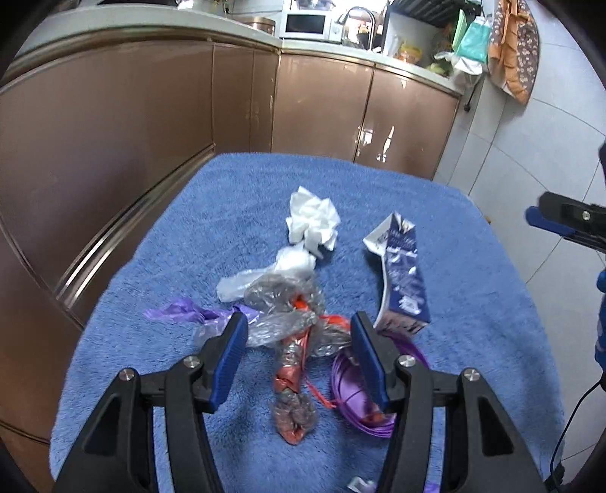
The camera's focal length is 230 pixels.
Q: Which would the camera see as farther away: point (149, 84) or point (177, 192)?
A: point (177, 192)
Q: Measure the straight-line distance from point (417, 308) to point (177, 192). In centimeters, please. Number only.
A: 53.2
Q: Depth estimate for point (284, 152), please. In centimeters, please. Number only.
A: 118.5
